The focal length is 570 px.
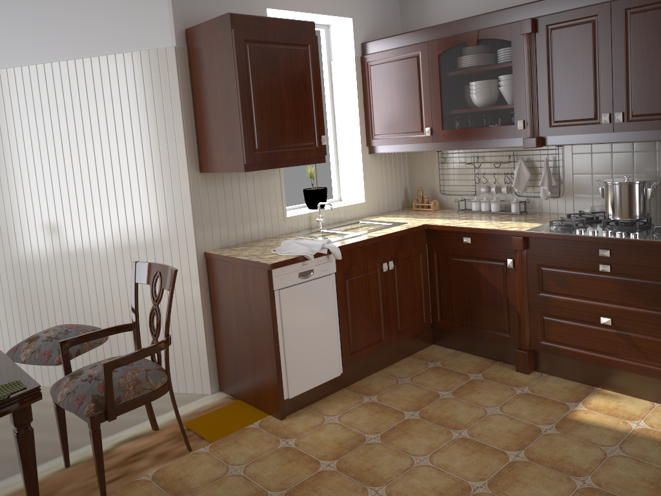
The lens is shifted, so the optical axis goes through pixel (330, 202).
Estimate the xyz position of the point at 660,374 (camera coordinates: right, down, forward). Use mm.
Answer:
(1564, 816, 2708)

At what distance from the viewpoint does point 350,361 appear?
320cm

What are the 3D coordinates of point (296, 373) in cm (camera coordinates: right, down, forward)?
(-17, 88, 292)

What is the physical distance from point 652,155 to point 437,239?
128cm

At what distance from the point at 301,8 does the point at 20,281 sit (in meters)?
2.44

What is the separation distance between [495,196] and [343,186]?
108 centimetres

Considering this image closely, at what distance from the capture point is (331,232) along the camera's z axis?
354 centimetres

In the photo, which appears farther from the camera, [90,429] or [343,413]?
[343,413]

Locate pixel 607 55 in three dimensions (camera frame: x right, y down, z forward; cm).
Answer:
(136, -72, 280)

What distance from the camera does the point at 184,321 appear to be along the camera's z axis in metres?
3.25

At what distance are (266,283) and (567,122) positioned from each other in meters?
1.77

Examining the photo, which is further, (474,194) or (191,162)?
(474,194)

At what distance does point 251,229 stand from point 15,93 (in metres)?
1.59

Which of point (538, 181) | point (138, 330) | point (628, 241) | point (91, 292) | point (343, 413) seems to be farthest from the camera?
point (538, 181)

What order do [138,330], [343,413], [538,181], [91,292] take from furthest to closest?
[538,181]
[91,292]
[343,413]
[138,330]

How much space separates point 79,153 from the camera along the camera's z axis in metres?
3.28

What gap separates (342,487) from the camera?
2286mm

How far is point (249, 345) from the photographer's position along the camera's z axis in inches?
118

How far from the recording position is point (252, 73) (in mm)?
2846

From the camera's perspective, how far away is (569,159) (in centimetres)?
348

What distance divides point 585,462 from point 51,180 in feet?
10.2

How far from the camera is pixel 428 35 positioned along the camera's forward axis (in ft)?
11.7

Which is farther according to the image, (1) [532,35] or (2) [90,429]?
(1) [532,35]
